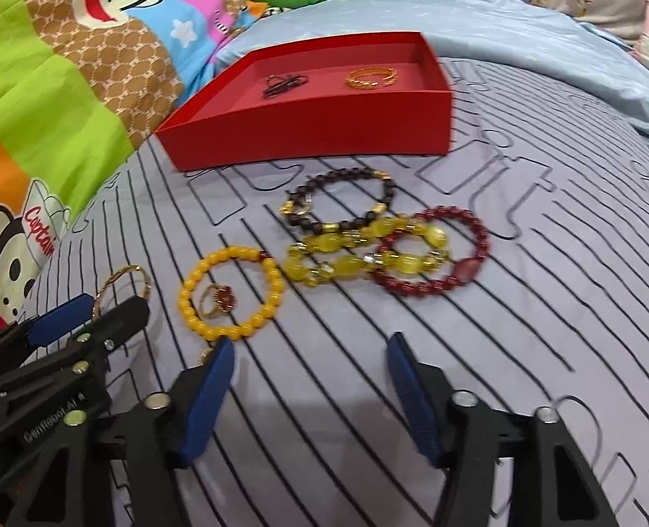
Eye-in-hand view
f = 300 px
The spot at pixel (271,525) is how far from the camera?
89 mm.

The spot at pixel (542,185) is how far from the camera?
166 mm.

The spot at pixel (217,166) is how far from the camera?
242 mm.

